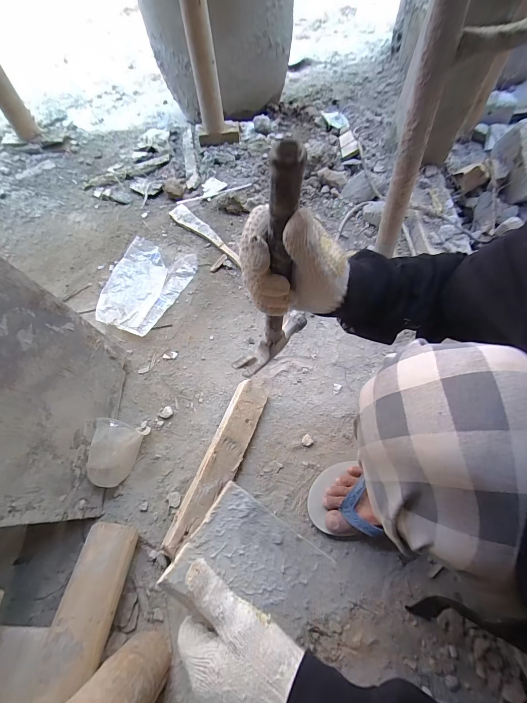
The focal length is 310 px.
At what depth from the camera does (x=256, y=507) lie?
28.7cm

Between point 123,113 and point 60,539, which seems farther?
point 123,113

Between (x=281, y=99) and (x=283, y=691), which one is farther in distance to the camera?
(x=281, y=99)

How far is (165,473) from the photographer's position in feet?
1.760

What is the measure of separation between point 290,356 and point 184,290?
30.5 cm

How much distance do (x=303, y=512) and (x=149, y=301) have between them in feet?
1.779

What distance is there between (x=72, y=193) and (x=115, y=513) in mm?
922

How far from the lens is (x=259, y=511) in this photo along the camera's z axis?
0.287 meters

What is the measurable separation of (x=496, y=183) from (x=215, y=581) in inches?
41.43

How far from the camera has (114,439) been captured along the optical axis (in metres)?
0.506

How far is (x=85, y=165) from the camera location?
1.004 m

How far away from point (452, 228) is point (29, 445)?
2.885 ft

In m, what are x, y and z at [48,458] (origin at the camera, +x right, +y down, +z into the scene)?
(-0.295, 0.146, 0.421)

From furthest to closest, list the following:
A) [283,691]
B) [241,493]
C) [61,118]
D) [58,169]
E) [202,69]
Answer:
[61,118], [58,169], [202,69], [241,493], [283,691]

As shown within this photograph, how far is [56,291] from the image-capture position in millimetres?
748

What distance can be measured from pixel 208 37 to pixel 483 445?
1.178m

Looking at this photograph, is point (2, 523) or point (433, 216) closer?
point (2, 523)

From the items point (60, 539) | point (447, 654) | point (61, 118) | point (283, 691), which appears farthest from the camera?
point (61, 118)

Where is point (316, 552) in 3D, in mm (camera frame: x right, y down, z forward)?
(50, 190, 290)

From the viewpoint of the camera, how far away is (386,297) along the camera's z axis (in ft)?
1.022

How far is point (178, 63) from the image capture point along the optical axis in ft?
3.266

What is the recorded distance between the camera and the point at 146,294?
0.726 m

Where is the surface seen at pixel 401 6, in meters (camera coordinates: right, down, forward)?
(0.506, -1.259, 1.121)
